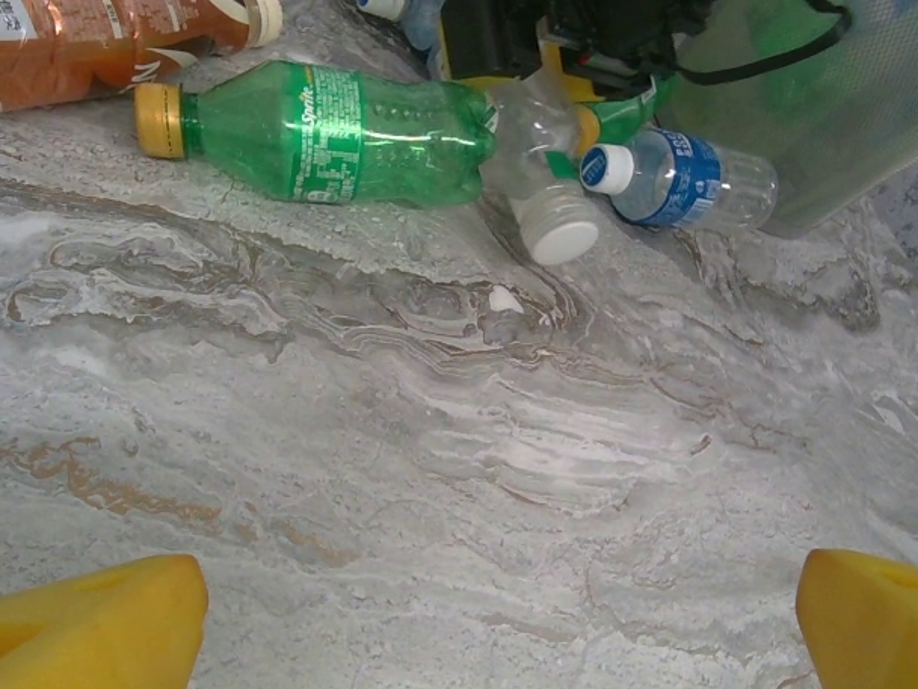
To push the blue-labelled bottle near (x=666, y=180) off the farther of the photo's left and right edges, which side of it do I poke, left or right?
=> right
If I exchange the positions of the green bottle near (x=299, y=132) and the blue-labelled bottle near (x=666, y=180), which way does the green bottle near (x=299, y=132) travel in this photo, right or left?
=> right
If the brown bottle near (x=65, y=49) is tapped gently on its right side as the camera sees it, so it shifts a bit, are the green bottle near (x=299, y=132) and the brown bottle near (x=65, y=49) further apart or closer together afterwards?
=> further apart
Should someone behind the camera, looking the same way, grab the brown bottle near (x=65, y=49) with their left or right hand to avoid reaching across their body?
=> left
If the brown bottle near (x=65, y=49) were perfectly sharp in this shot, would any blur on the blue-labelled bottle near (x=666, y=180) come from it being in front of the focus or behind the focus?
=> behind the focus
